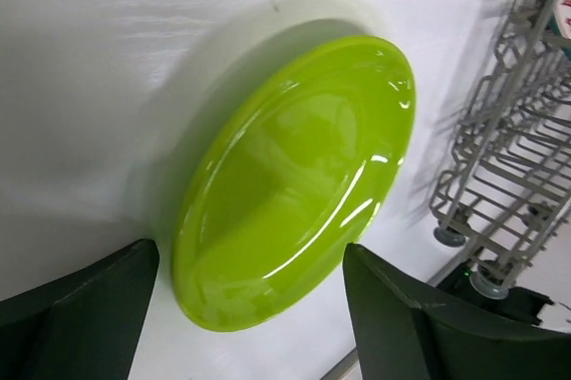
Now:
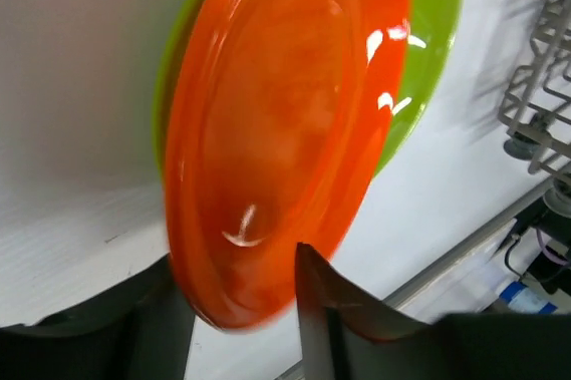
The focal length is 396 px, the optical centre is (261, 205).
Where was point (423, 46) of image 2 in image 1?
[385, 161]
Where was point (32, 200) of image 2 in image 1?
hidden
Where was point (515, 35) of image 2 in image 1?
[440, 147]
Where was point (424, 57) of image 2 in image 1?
[385, 169]
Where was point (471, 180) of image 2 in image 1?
[404, 261]
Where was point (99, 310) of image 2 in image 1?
on the gripper
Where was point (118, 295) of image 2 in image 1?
on the gripper
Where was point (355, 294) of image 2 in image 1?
on the gripper
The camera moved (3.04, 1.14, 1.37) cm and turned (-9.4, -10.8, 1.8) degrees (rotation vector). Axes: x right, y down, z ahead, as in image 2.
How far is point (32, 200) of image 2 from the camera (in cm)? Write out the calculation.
Match in image 1: hidden, so can't triangulate
Estimated depth ~ 13.2 cm
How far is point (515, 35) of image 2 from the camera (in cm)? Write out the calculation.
Match in image 1: (440, 147)
Lens distortion: small
With the camera's turn undone = (440, 147) rotated by (9.4, 10.8, -1.8) degrees = (547, 59)
Disparity in x = 547 - 515 = 32 px
Pixels from centre = 547 - 261 = 286 px
Depth = (focal length * move right - pixels from centre * move ahead) / disparity = (396 * 3.04 - 286 * 1.37) / 32 = (1203.84 - 391.82) / 32 = 812.02 / 32 = 25.4 cm
